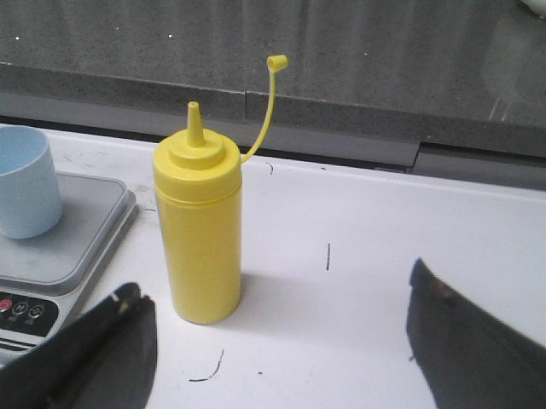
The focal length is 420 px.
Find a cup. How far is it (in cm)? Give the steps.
Position in the image: (31, 204)
Opposite edges: (31, 128), (31, 237)
Span in the image = 237 − 128 = 109 px
Physical span ≈ 9.7 cm
Distance from the camera = focal length × physical span ÷ span in the image = 420 × 9.7 ÷ 109 = 37.4 cm
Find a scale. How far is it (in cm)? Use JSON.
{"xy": [49, 270], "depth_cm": 36.3}
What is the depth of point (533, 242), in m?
0.47
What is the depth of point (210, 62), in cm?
57.7
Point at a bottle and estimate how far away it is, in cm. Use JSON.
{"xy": [198, 176], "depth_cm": 27.1}
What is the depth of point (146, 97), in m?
0.54
